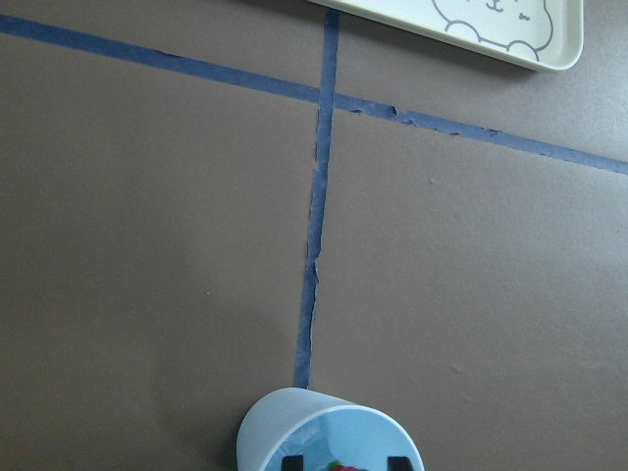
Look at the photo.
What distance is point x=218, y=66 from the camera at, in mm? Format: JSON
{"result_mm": 263}
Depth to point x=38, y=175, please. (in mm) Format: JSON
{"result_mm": 227}
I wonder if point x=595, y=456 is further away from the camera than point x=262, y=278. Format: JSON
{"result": true}
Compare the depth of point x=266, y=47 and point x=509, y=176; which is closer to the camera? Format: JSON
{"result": "point x=266, y=47"}
